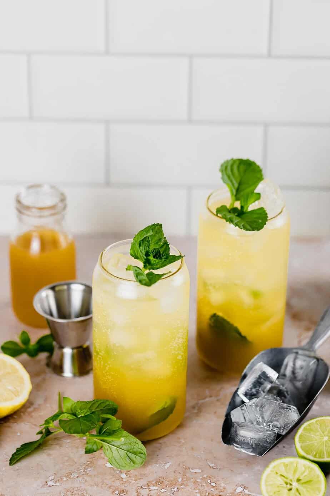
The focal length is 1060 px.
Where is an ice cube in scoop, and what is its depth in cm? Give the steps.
Pixel: (251, 438)
Edges: (230, 433), (274, 442)
Size in the image = sqrt((274 - 230)^2 + (442 - 433)^2) = 45 px
Real size: about 3.3 cm
Depth = focal length * real size / size in the image = 1060 * 3.3 / 45 = 77.7 cm
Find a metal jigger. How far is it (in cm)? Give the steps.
Pixel: (68, 325)
Edges: (61, 281), (74, 376)
Size in the image = sqrt((74 - 61)^2 + (376 - 281)^2) = 96 px
Real size: about 7.9 cm
Depth = focal length * real size / size in the image = 1060 * 7.9 / 96 = 87.2 cm
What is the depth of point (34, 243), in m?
0.933
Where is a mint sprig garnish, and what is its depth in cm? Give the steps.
Pixel: (83, 427)
Edges: (42, 424), (145, 448)
Size in the image = sqrt((145 - 42)^2 + (448 - 424)^2) = 106 px
Real size: about 7.8 cm
Depth = focal length * real size / size in the image = 1060 * 7.8 / 106 = 78.0 cm
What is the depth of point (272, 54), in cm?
99.8
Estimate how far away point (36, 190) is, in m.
0.968
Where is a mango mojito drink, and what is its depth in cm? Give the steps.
Pixel: (142, 331)
Edges: (139, 233), (145, 440)
Size in the image = sqrt((145 - 139)^2 + (440 - 233)^2) = 207 px
Real size: about 15.2 cm
Depth = focal length * real size / size in the image = 1060 * 15.2 / 207 = 77.8 cm
